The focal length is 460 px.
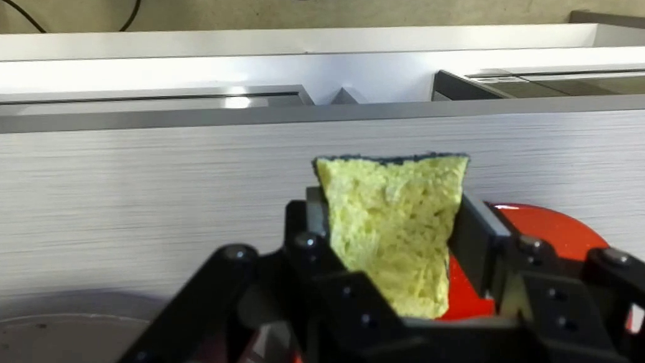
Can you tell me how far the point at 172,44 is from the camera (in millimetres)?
995

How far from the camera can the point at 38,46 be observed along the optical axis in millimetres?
1026

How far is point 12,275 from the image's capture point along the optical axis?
29.5cm

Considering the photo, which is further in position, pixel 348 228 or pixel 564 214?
pixel 564 214

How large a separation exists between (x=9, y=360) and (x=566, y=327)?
0.36 metres

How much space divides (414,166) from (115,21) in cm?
127.1

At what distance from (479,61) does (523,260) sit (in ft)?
2.06

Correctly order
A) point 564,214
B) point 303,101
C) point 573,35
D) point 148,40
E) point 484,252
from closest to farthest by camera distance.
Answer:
point 484,252 → point 564,214 → point 303,101 → point 148,40 → point 573,35

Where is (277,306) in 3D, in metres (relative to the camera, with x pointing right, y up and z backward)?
(-0.012, -0.033, -0.121)

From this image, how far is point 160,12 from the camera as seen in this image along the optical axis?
1180mm

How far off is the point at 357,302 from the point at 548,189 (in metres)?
0.28

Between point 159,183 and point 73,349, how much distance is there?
0.471ft

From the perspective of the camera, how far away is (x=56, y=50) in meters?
1.01

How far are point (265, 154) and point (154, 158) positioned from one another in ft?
0.23

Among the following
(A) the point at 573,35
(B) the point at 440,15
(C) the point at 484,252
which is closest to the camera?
(C) the point at 484,252

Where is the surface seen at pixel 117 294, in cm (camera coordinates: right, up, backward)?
(-14.1, -7.8, -31.1)

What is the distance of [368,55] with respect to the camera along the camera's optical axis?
26.74 inches

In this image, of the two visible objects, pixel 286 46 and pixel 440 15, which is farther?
pixel 440 15

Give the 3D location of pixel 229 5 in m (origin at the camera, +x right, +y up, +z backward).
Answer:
(-0.247, 0.470, -1.188)

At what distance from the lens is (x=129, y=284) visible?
12.15 inches

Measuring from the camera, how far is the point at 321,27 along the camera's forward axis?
1240 millimetres

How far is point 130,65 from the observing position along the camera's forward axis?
63.0 cm

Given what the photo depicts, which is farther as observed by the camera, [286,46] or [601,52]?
[286,46]
